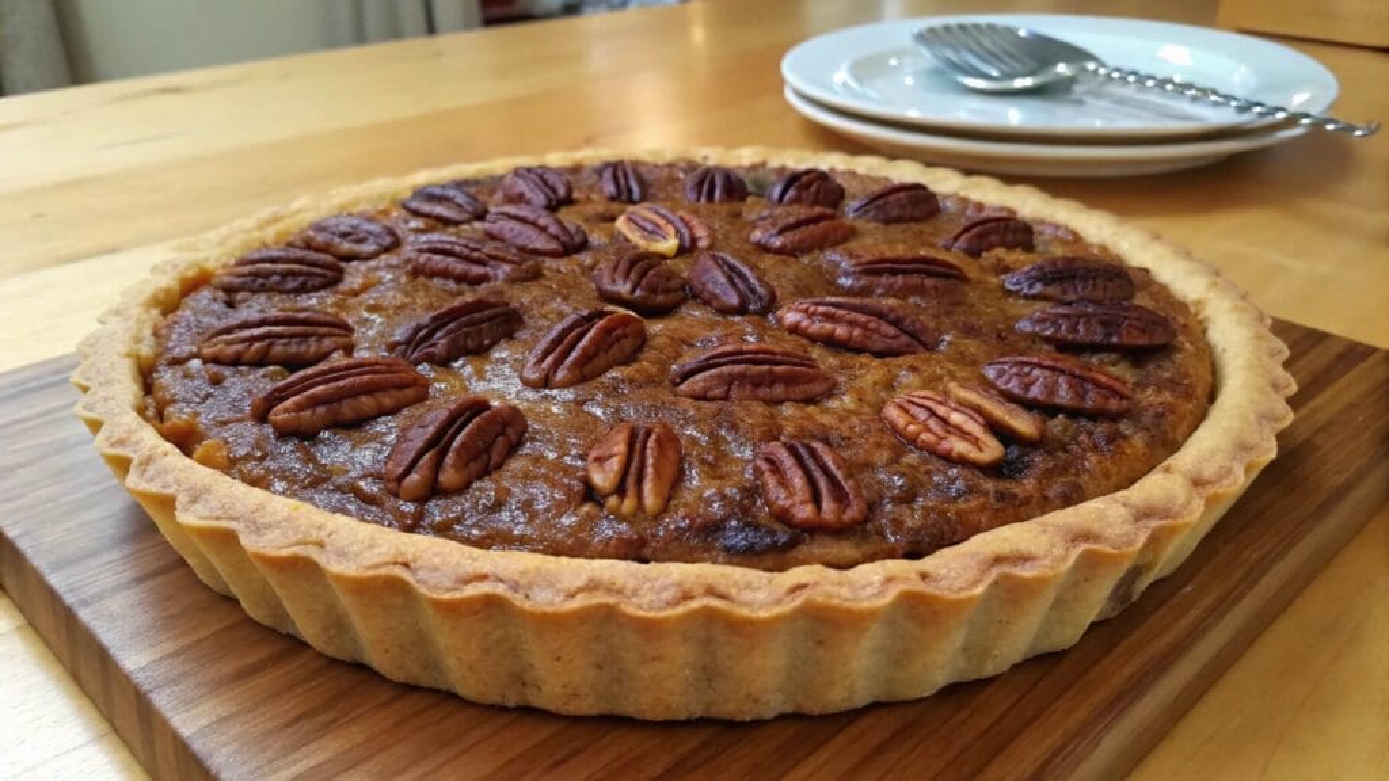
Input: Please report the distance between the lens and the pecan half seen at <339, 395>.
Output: 14.8 inches
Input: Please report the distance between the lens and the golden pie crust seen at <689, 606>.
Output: 12.9 inches
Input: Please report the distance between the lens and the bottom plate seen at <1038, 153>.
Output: 20.9 inches
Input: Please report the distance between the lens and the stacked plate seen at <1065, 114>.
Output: 21.9 inches
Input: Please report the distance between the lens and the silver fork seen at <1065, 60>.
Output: 23.0 inches
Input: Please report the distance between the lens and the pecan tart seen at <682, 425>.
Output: 14.7 inches
